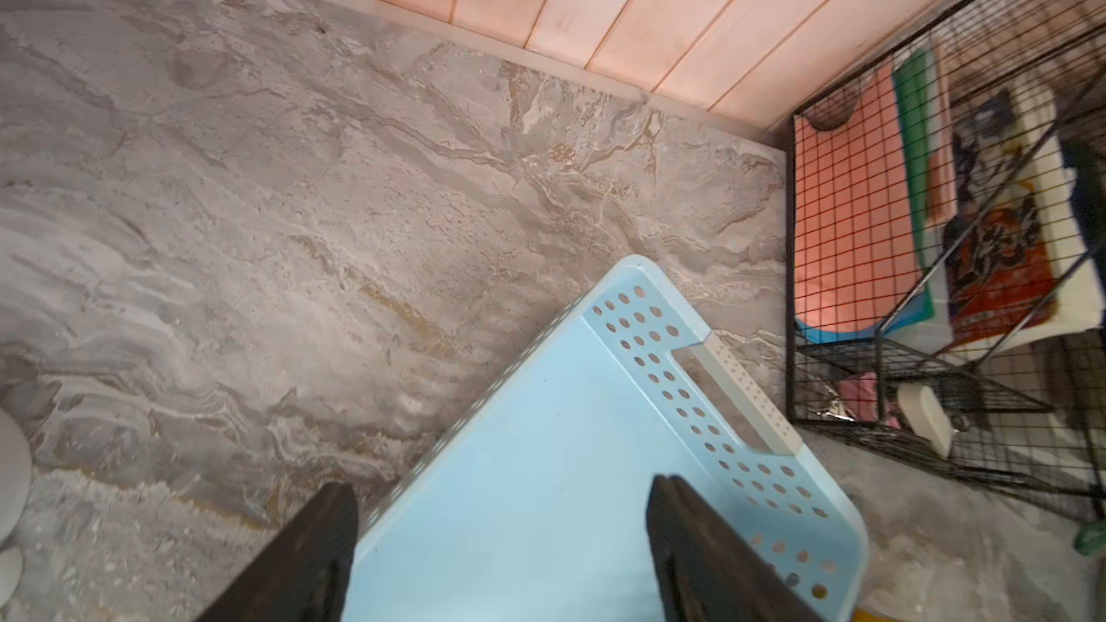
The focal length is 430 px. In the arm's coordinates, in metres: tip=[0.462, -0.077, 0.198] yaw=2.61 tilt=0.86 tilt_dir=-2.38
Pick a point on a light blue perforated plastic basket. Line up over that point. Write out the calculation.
Light blue perforated plastic basket: pixel (532, 475)
Going straight down, the gripper lands at: (411, 444)
Offset right in the picture ≈ 0.077 m
Offset up in the picture ≈ -0.019 m
Picture right, in the arm's axes = (cos(yaw), sin(yaw)) = (cos(2.61), sin(2.61)) = (-0.862, 0.507)
Picture up, in the arm's axes = (-sin(yaw), cos(yaw)) = (-0.507, -0.862)
Move = offset right × picture right + offset up × picture up = 0.077 × (-0.862, 0.507) + (-0.019) × (-0.507, -0.862) = (-0.057, 0.055) m
Target = tip + move = (0.462, -0.077) + (-0.057, 0.055) = (0.405, -0.022) m
Distance to move = √((-0.057)² + 0.055²) = 0.079 m
Lined up to begin with (within 0.02 m)? 0.079 ≥ 0.02, so no
